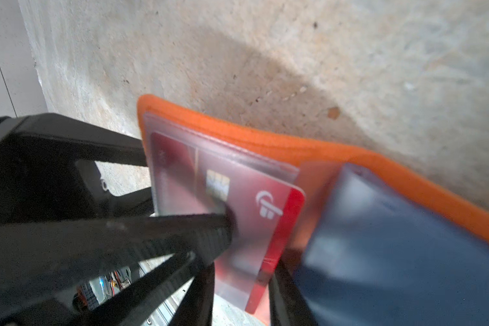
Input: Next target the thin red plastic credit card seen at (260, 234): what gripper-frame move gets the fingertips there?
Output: right: 0.9 cm, then up: 2.9 cm, then back: 0.7 cm
